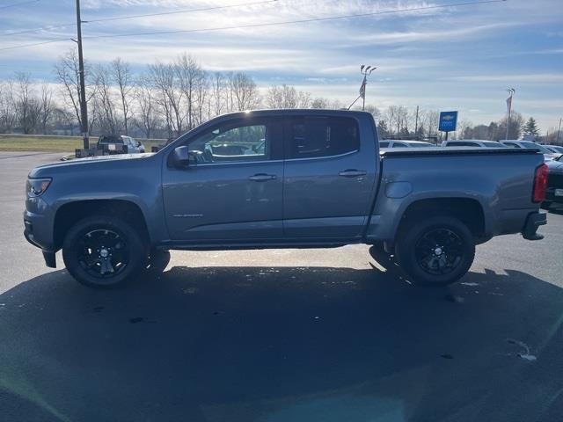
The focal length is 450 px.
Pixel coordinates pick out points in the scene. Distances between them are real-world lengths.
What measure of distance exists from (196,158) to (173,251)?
2566mm

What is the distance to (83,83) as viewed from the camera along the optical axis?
91.7ft

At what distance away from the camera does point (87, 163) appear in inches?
202

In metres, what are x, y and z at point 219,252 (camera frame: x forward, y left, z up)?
(7.26, 1.01, -0.68)

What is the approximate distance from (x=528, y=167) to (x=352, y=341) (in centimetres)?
311

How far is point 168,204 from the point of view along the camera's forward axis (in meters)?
5.09

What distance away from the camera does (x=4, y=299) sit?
4.96 metres

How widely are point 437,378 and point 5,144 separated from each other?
6570 centimetres

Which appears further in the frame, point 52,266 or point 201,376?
point 52,266

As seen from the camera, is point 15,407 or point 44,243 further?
point 44,243

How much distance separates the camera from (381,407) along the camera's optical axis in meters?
3.05

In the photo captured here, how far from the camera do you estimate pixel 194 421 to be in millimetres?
2885

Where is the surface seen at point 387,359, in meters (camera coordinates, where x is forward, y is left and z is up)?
(3.75, -0.89, -1.24)

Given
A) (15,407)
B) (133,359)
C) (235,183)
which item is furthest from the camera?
(235,183)

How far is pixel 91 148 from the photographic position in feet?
104

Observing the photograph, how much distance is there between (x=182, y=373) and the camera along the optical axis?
11.5 feet

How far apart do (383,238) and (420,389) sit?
233 centimetres

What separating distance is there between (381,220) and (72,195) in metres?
3.54

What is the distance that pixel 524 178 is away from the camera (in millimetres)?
5336

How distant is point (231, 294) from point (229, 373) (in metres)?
1.81

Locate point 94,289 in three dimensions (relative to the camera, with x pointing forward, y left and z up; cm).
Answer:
(532, 222, -94)

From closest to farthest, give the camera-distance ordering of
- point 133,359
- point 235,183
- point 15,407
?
point 15,407
point 133,359
point 235,183
